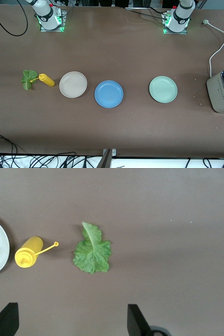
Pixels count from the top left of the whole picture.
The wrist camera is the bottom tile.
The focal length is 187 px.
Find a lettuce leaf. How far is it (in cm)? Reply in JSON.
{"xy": [92, 253], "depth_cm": 55.2}
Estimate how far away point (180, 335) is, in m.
0.665
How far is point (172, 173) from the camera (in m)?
0.531
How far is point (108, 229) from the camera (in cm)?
55.9
